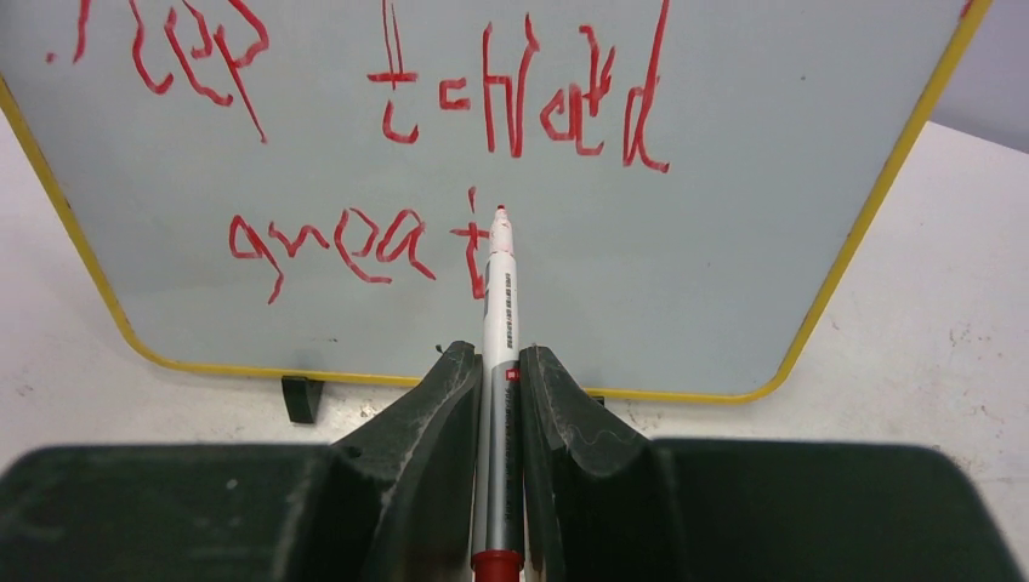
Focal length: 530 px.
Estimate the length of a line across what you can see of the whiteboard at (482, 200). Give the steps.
True size ≈ 35.4 cm
Edge pixels: (53, 200), (880, 200)
Size in pixels = 880 − 53 = 827 px
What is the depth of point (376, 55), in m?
0.190
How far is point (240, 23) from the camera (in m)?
0.185
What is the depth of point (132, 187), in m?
0.226
